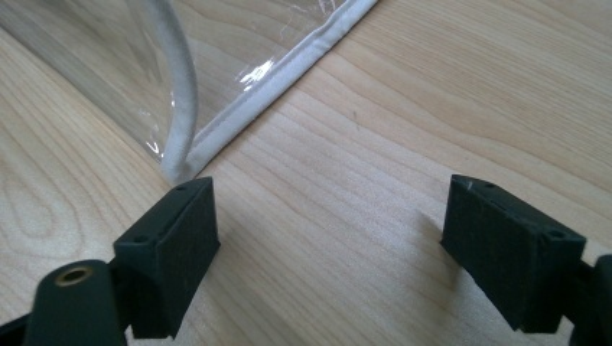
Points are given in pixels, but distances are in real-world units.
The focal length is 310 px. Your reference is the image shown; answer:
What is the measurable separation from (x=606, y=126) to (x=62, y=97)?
24.4 cm

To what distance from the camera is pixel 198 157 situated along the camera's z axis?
13.0cm

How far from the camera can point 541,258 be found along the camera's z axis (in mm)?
61

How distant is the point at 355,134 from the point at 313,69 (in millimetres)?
42

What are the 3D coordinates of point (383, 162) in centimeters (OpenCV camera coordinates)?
(3.2, -0.4, 12.9)

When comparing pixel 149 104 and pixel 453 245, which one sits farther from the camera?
pixel 149 104

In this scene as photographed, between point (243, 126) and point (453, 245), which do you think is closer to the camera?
point (453, 245)

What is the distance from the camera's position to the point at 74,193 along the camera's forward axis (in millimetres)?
123

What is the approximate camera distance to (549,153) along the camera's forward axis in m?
0.129

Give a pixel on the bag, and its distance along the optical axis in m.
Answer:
(218,108), 0.142 m

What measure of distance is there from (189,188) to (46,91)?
0.390 feet

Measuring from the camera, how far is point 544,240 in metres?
0.061

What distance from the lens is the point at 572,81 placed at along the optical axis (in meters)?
0.145

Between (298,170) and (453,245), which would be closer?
(453,245)

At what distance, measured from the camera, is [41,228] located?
0.384 ft

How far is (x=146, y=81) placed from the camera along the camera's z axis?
151mm

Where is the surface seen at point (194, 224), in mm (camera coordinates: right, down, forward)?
(-27, 13, 77)

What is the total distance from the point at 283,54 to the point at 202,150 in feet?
0.207
